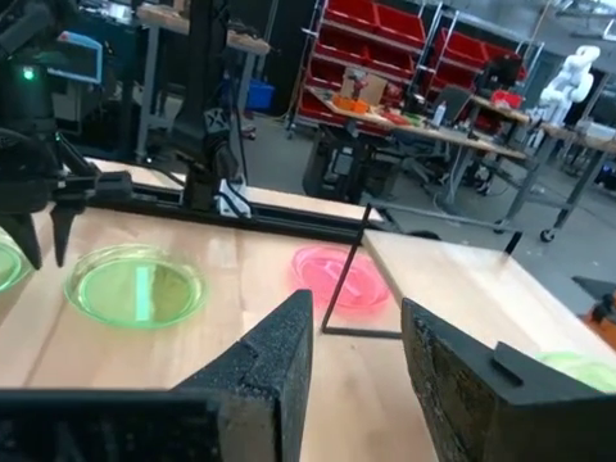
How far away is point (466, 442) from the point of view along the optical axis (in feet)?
0.226

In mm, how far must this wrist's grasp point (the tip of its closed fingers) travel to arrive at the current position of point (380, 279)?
561

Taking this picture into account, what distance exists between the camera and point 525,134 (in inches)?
138.20

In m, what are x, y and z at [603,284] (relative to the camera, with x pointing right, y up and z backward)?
(2.212, -0.399, -3.059)

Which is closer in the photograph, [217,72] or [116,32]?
[217,72]

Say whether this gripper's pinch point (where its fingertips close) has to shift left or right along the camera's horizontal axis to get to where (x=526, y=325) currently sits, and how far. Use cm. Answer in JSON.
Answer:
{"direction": "right", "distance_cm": 18.0}

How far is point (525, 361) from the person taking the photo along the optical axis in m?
0.066

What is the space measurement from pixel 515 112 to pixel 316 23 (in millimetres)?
1846

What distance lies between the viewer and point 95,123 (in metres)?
2.615

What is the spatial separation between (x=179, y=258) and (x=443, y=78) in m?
4.006

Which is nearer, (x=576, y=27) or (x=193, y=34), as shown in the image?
(x=193, y=34)

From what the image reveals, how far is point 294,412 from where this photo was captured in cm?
7.7

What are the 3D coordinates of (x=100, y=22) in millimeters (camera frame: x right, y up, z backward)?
(-1098, 1105, -2196)

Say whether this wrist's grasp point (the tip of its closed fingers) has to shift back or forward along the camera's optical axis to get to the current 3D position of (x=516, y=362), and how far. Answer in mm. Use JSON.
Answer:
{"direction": "back", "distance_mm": 42}

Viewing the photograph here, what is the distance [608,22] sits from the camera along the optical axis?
15.382 feet

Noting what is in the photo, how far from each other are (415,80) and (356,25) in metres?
0.763

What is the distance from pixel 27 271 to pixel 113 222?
14.6 cm

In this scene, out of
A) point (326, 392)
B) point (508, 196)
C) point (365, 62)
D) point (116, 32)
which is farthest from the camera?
point (508, 196)

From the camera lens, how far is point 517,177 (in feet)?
12.755

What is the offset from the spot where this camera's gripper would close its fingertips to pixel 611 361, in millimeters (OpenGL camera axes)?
(245, -91, -236)

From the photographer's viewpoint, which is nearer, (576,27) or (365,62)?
(365,62)

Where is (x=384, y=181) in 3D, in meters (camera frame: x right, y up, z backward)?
(0.580, 0.374, -3.155)

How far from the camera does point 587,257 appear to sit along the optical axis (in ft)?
11.501

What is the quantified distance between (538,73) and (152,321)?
546.9 centimetres

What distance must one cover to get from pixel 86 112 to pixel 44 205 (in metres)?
2.487

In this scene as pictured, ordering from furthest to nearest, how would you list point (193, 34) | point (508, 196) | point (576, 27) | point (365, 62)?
1. point (576, 27)
2. point (508, 196)
3. point (365, 62)
4. point (193, 34)

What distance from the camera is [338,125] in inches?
129.24
